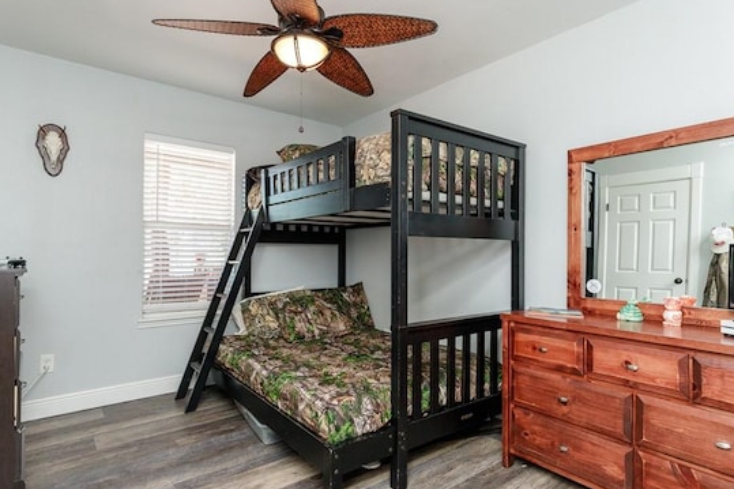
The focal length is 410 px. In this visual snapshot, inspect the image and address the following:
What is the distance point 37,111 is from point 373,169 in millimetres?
2424

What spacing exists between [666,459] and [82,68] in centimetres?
407

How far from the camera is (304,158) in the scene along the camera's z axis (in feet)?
8.56

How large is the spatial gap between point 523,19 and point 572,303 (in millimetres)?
1647

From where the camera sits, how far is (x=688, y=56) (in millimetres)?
2055

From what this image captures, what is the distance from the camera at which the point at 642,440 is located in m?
1.67

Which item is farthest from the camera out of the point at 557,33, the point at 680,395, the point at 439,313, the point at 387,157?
the point at 439,313

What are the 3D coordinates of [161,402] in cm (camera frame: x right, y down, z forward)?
(-158, 121, 306)

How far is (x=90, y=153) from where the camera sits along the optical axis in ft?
9.68

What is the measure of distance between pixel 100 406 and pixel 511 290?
10.0 ft

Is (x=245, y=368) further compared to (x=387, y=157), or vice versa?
(x=245, y=368)

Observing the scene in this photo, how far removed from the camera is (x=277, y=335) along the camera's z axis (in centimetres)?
325

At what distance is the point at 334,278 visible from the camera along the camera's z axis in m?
4.19

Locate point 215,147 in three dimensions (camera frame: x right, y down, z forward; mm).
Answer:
(-1305, -830, 3497)

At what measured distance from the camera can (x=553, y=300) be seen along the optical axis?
2.54m

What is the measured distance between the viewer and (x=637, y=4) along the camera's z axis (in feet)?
7.27

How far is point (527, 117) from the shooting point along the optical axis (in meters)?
2.72

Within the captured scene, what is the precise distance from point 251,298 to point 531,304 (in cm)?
218

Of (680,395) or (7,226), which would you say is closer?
(680,395)

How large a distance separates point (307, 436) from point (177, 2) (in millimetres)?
2310

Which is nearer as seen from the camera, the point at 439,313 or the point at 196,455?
the point at 196,455

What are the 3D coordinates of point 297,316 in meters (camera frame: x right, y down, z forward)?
(-0.58, 0.61, 3.38)

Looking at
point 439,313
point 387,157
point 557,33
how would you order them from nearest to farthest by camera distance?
1. point 387,157
2. point 557,33
3. point 439,313
